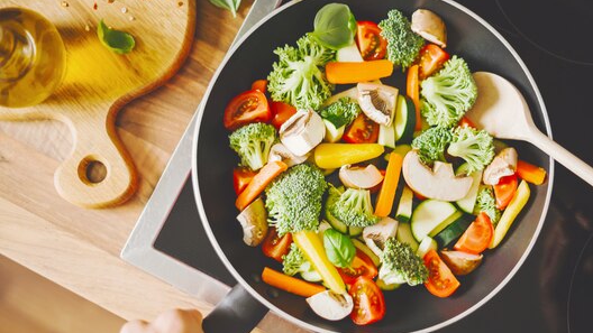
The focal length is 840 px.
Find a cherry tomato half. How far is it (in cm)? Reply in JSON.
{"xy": [366, 302], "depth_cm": 64.8}
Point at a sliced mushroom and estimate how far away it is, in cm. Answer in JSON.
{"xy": [435, 179], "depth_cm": 66.5}
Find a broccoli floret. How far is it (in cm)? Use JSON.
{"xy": [301, 74], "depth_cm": 65.9}
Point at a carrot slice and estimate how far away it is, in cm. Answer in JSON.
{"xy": [414, 92], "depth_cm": 68.6}
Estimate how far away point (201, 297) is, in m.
0.675
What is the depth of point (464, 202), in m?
0.680
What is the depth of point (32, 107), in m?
0.672
